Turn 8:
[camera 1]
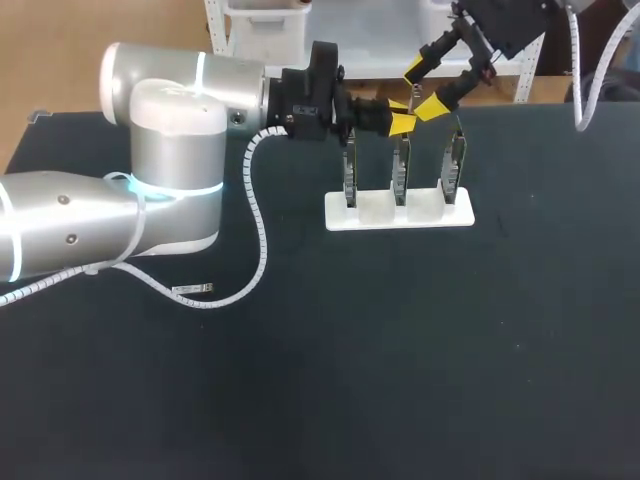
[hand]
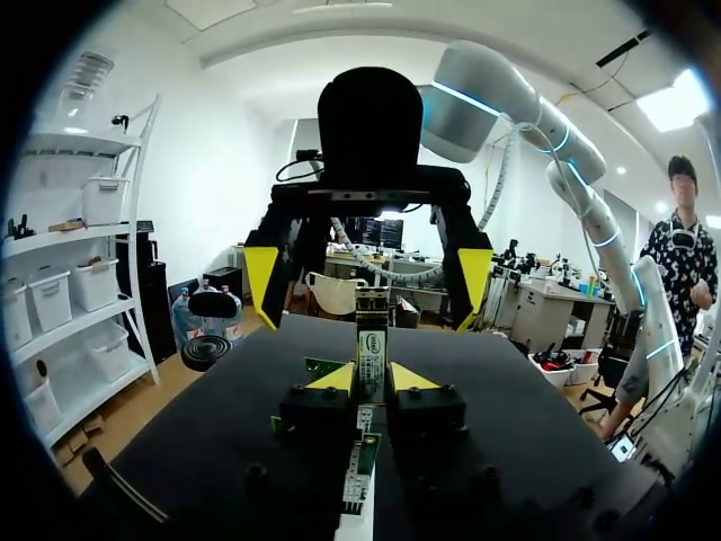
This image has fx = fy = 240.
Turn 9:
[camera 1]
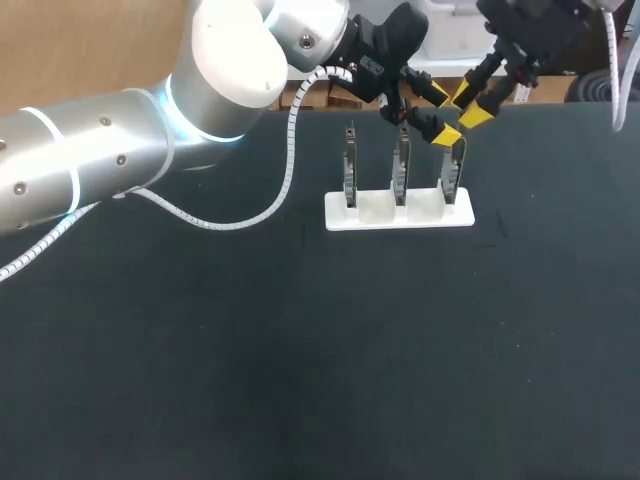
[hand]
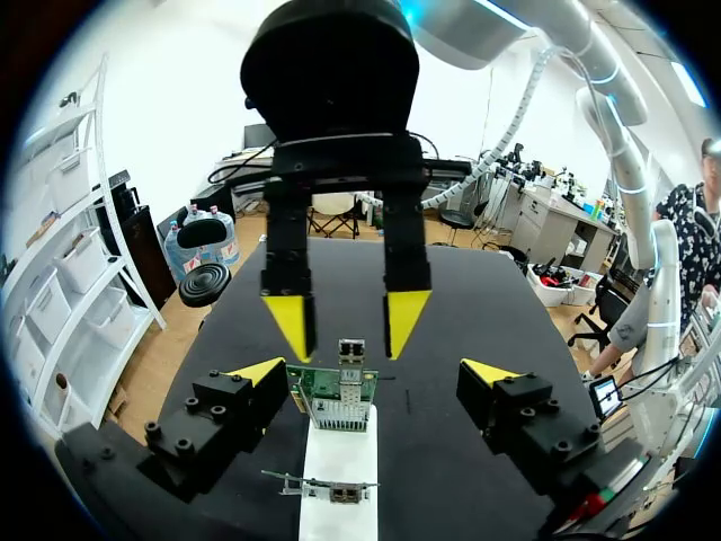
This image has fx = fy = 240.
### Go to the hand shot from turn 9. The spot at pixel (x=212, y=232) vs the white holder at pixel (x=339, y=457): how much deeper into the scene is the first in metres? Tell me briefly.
0.85 metres farther.

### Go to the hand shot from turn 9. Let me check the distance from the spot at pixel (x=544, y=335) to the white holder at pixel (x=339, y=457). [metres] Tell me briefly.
0.42 metres or so.

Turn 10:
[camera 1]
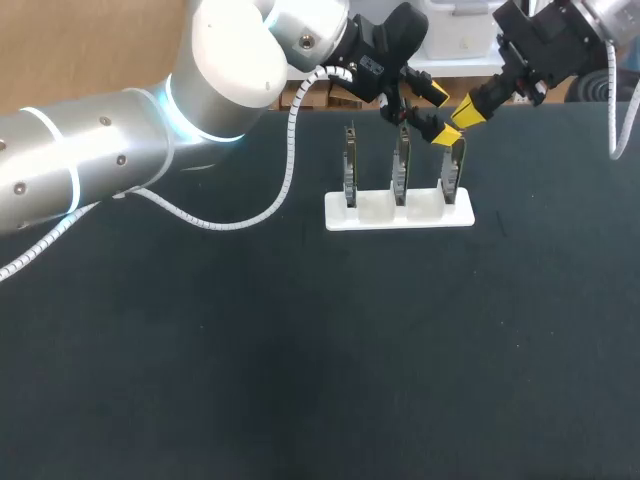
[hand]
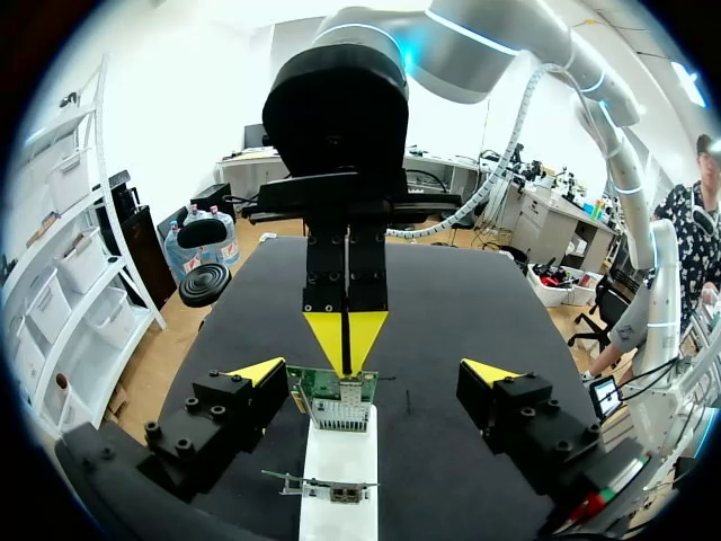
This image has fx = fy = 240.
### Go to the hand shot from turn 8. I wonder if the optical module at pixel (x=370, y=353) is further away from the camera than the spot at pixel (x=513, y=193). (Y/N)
N

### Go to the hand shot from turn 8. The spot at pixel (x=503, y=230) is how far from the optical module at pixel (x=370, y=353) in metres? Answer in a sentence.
I'd say 3.20 metres.

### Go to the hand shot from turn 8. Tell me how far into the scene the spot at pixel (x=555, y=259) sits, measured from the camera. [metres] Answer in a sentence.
It's roughly 2.53 metres from the lens.

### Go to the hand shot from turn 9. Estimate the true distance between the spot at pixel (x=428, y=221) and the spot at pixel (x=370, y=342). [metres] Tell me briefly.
Approximately 2.52 metres.

